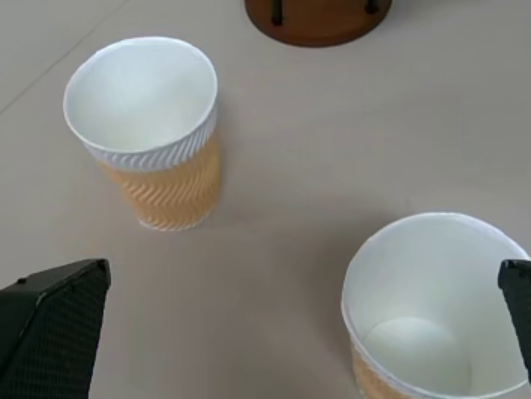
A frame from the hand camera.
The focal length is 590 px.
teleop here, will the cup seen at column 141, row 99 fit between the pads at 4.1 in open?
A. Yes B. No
A
